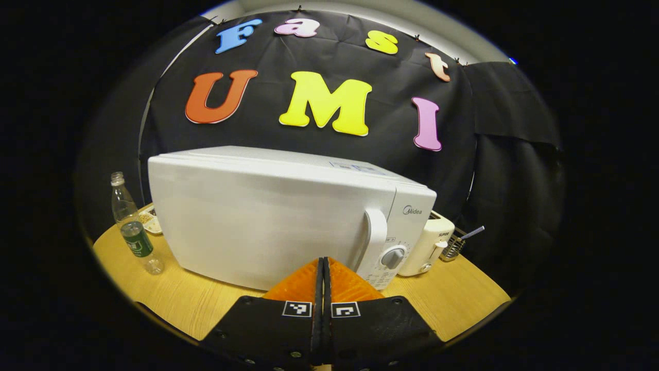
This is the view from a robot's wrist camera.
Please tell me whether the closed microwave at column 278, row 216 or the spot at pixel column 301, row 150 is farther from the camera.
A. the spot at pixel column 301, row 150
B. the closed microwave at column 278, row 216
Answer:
A
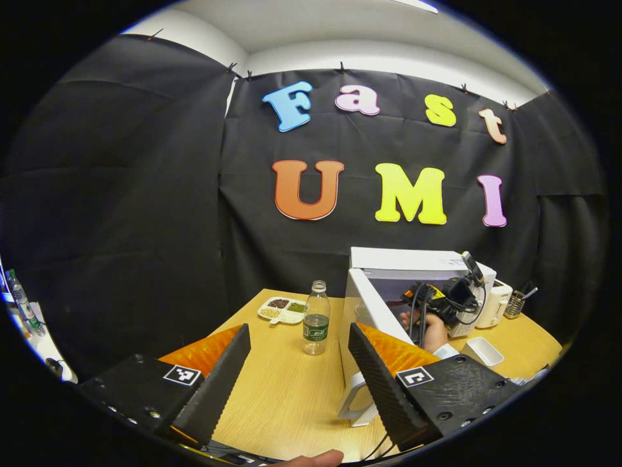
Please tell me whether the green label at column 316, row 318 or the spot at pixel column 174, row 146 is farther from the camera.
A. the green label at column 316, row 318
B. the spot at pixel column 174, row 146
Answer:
B
